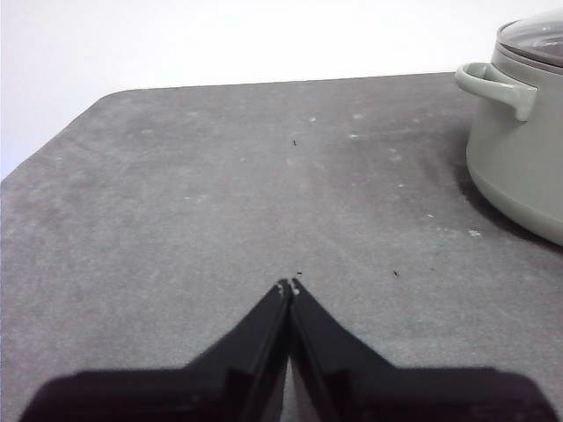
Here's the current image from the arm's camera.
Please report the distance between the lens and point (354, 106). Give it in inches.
24
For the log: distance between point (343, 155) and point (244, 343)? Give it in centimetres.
41
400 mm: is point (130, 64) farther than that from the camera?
Yep.
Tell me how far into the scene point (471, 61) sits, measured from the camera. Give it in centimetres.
74
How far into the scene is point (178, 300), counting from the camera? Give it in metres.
0.30
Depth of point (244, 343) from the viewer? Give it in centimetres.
9
